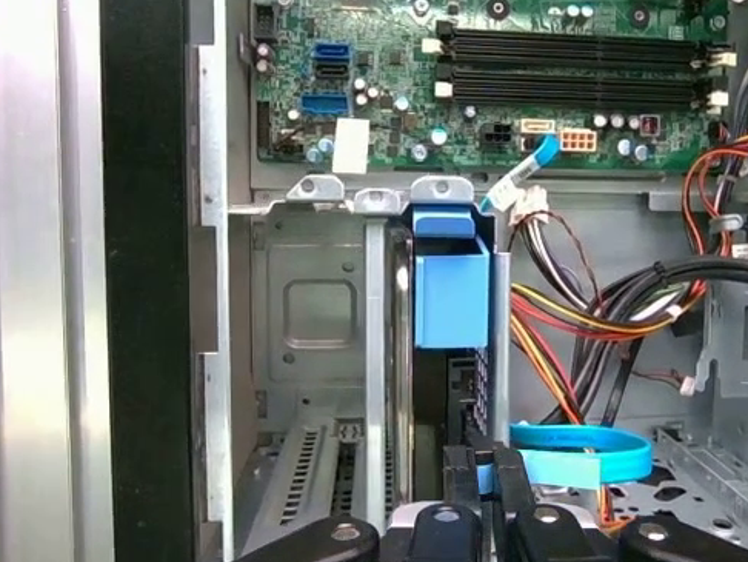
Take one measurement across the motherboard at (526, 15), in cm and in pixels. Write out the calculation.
Actual span ≈ 24.2 cm
Edge pixels: (254, 15), (727, 15)
Span in pixels = 727 - 254 = 473 px
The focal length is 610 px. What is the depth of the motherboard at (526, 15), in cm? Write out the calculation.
Depth = focal length × actual span / span in pixels = 610 × 24.2 / 473 = 31.2 cm
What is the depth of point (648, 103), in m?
0.313
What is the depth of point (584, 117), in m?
0.312
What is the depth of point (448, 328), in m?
0.170
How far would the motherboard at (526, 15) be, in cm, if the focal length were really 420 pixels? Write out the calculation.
Depth = focal length × actual span / span in pixels = 420 × 24.2 / 473 = 21.5 cm
